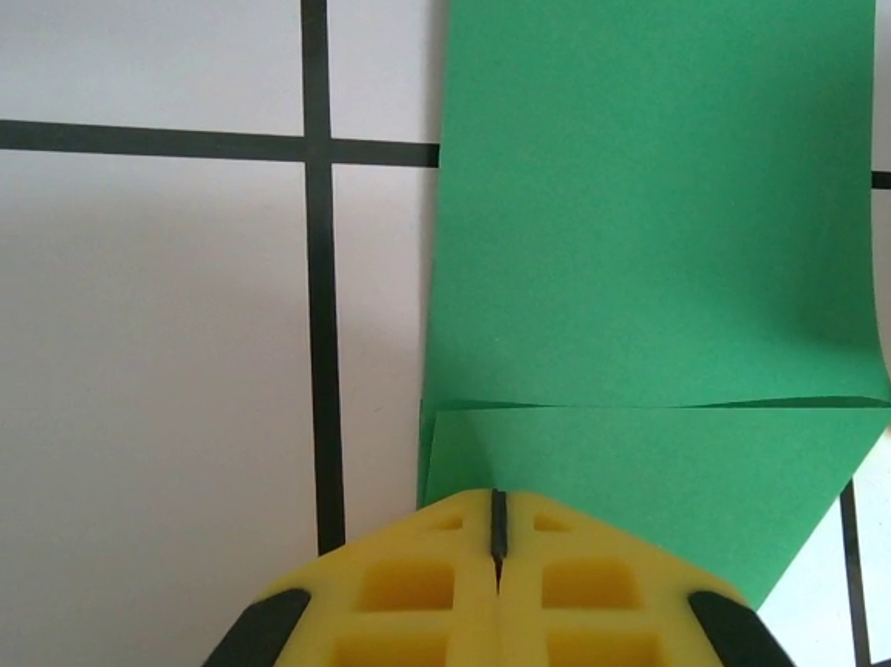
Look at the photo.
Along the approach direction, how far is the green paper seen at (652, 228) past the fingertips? 0.037 m ahead.
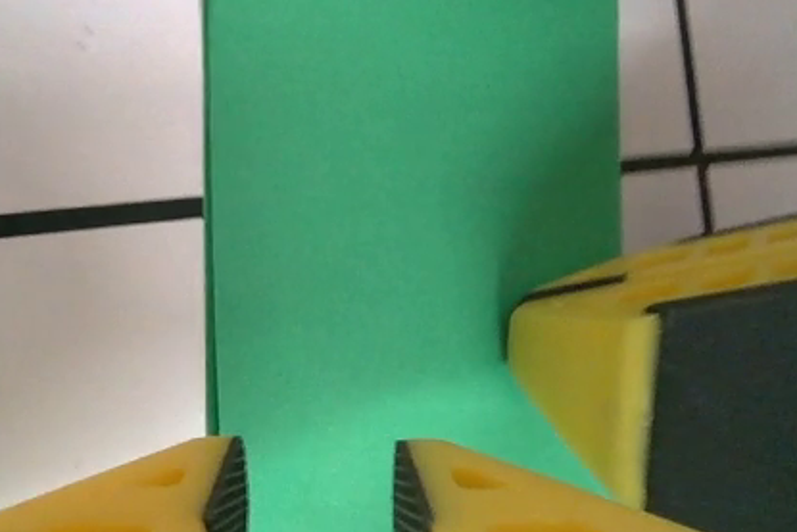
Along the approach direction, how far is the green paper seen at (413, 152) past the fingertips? 0.072 m ahead.
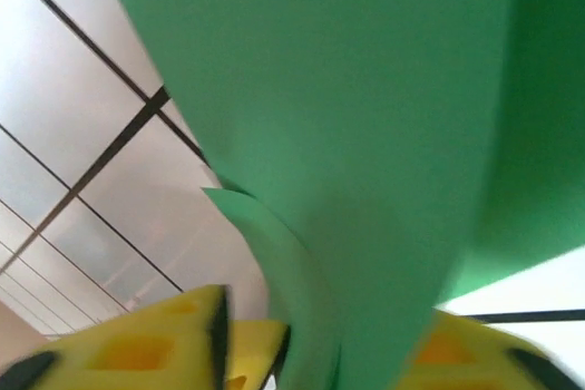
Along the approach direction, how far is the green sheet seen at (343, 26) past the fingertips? 0.014 m ahead.
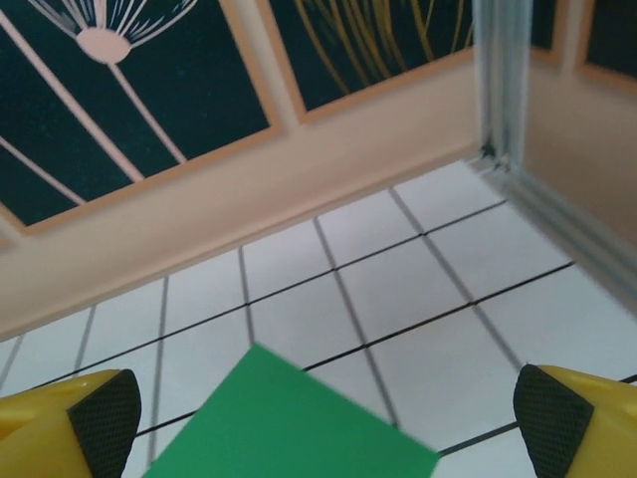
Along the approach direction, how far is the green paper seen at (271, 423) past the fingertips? 0.149 m ahead.
